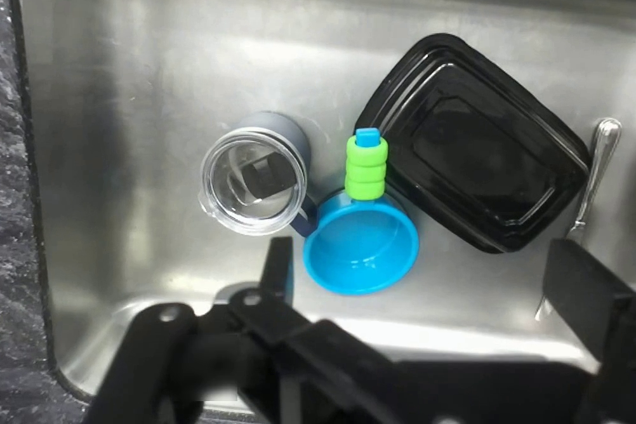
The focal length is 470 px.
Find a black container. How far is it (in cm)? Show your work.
Location: (476, 145)
Edges: (386, 77), (555, 219)
Apparent span = √((555 − 386)² + (219 − 77)²) = 221 px
Real span ≈ 21.5 cm
Distance = focal length × real span ÷ apparent span = 470 × 21.5 ÷ 221 = 45.7 cm
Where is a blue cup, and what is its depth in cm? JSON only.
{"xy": [362, 247], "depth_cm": 51.7}
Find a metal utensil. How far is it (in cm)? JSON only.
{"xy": [596, 164], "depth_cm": 45.9}
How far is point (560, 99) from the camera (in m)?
0.441
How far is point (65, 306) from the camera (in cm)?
42.1
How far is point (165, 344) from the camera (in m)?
0.096
